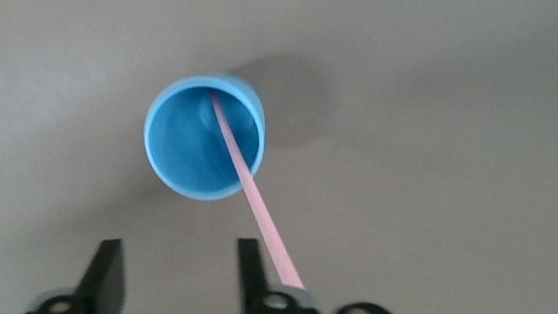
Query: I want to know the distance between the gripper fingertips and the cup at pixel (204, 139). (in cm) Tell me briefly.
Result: From the end effector fingertips to the cup at pixel (204, 139) it is 21.0cm.
